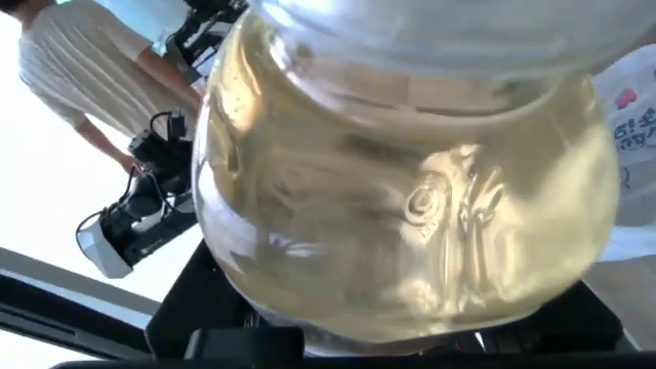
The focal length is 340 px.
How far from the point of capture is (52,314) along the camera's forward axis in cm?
33.1
